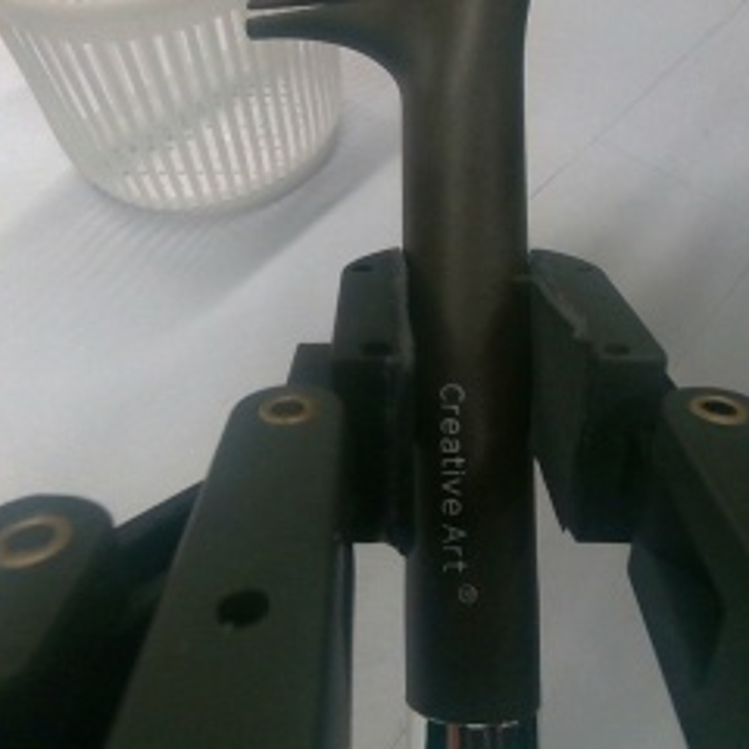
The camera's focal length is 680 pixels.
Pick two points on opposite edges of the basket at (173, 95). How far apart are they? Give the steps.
True span ≈ 11.6 cm
Edge pixels: (42, 106), (338, 106)
Span in pixels = 338 - 42 = 296 px
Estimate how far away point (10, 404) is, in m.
0.234
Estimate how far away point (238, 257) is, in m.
0.274
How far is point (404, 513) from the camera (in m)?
0.090
